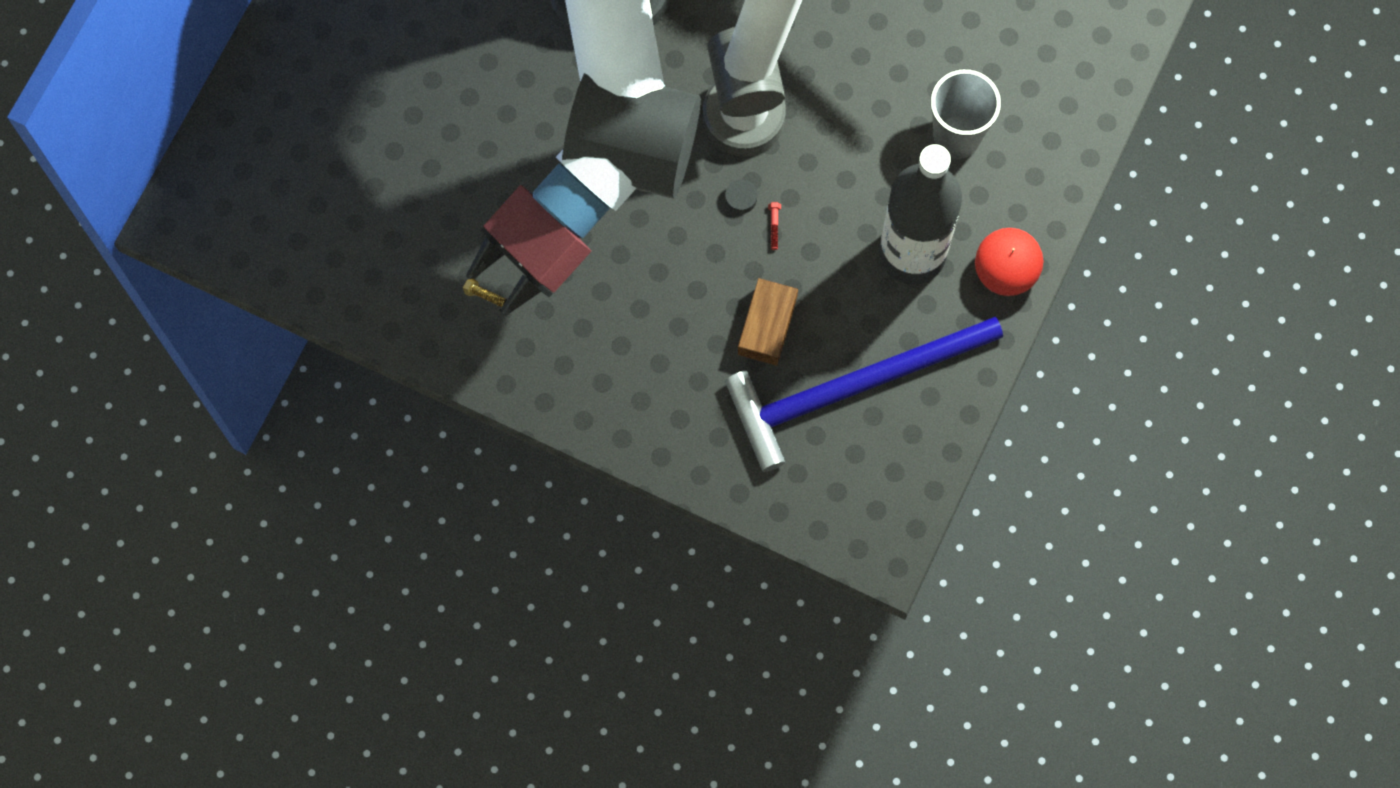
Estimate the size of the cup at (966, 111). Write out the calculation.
Actual size ≈ 9.6 cm
Opposite edges: (966, 70), (966, 156)
Apparent size = 156 − 70 = 86 px
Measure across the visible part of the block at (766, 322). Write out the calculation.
Actual size ≈ 8.8 cm
Opposite edges: (756, 359), (778, 284)
Apparent size = √((778 − 756)² + (359 − 284)²) = 78 px
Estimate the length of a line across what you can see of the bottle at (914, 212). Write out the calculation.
Actual size ≈ 7.3 cm
Opposite edges: (888, 206), (955, 222)
Apparent size = √((955 − 888)² + (222 − 206)²) = 69 px
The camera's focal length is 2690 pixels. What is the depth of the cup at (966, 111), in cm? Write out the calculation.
Distance from the camera = focal length × actual size / apparent size = 2690 × 9.6 / 86 = 300.3 cm
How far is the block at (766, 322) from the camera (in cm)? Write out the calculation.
Distance from the camera = focal length × actual size / apparent size = 2690 × 8.8 / 78 = 303.5 cm
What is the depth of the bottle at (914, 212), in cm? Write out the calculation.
Distance from the camera = focal length × actual size / apparent size = 2690 × 7.3 / 69 = 284.6 cm
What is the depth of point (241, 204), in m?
3.040
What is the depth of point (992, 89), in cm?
296.3
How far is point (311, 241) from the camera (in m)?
3.028
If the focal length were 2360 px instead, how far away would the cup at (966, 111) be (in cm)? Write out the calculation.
Distance from the camera = focal length × actual size / apparent size = 2360 × 9.6 / 86 = 263.4 cm
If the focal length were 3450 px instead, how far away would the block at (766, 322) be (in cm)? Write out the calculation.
Distance from the camera = focal length × actual size / apparent size = 3450 × 8.8 / 78 = 389.2 cm
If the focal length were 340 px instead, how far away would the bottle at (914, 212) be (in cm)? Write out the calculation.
Distance from the camera = focal length × actual size / apparent size = 340 × 7.3 / 69 = 36.0 cm
